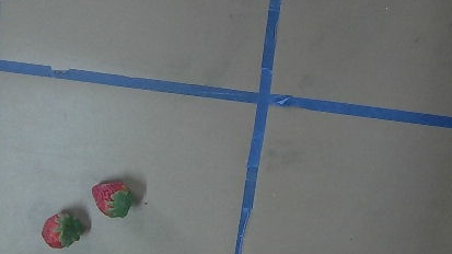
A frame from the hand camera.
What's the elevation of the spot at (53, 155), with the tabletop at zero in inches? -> 0.0 inches
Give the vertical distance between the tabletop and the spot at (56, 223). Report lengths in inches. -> 1.0 inches
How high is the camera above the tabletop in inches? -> 17.6 inches
